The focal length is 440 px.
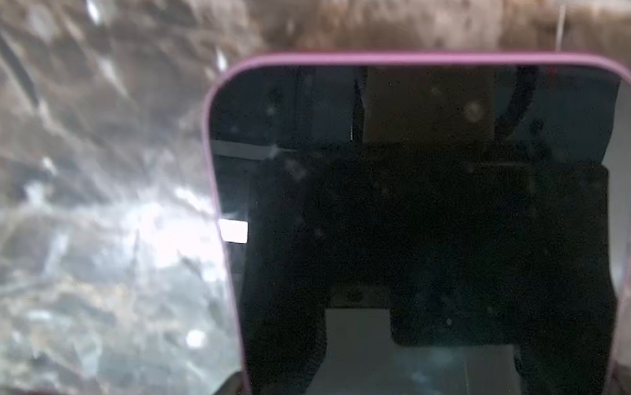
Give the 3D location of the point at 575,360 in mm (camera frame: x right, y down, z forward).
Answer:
(52, 31, 83)

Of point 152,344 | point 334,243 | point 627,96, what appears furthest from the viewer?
point 152,344

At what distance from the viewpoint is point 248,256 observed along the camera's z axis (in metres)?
0.091

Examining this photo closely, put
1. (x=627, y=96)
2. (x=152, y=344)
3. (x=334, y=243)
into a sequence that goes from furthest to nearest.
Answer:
(x=152, y=344) > (x=334, y=243) > (x=627, y=96)

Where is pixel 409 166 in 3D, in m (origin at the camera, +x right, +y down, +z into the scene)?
(0.017, -0.005, 0.076)

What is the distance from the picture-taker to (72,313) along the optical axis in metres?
0.110

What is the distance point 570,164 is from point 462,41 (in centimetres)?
2.8

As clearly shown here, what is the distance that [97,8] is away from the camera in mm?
82

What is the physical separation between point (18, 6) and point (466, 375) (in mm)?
101

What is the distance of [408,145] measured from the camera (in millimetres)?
75

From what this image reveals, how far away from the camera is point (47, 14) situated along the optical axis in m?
0.085

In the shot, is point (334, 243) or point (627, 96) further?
point (334, 243)

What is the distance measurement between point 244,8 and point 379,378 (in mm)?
70

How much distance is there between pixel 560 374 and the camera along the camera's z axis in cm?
8.4

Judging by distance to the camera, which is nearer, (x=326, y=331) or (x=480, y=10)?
(x=480, y=10)

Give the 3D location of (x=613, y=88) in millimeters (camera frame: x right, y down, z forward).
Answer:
(50, -17, 64)

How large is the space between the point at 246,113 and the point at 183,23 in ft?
0.057

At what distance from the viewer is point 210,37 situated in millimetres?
80

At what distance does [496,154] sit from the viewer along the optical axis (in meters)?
0.072

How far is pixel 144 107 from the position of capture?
8.8cm

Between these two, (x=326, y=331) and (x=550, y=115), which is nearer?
(x=550, y=115)
